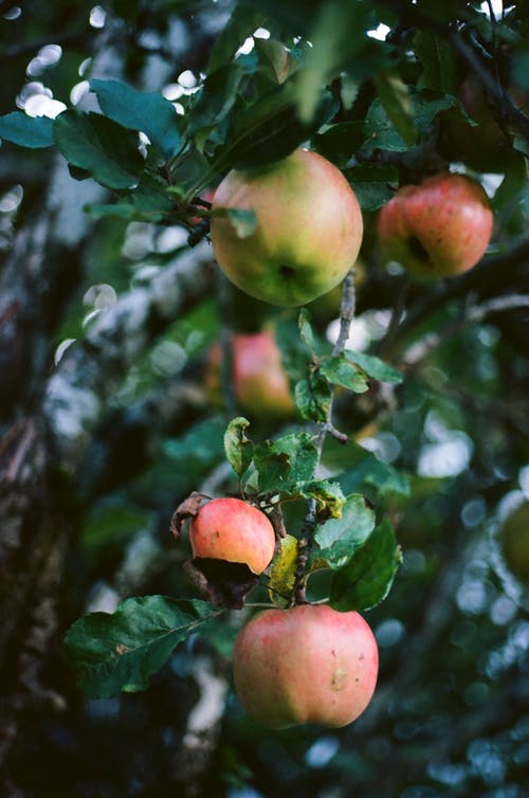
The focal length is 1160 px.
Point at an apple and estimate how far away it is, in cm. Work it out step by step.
Position in the image: (288, 229)
Edges: (241, 289), (335, 167)
Span in pixels = √((335 − 241)² + (289 − 167)²) = 154 px
Real span ≈ 7.4 cm
Distance from the camera = focal length × real span ÷ span in pixels = 1160 × 7.4 ÷ 154 = 55.7 cm
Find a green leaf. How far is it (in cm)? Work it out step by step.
Position in the image: (129, 642)
Edges: (74, 670), (206, 602)
Span in pixels = √((206 − 74)² + (670 − 602)²) = 148 px
Real span ≈ 7.1 cm
Distance from the camera = focal length × real span ÷ span in pixels = 1160 × 7.1 ÷ 148 = 55.6 cm
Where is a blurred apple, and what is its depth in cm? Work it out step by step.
Position in the image: (437, 225)
Edges: (381, 245), (490, 207)
Span in pixels = √((490 − 381)² + (245 − 207)²) = 115 px
Real span ≈ 6.7 cm
Distance from the camera = focal length × real span ÷ span in pixels = 1160 × 6.7 ÷ 115 = 67.6 cm
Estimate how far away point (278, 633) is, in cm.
54.4
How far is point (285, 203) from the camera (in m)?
0.540
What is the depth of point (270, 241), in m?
0.545
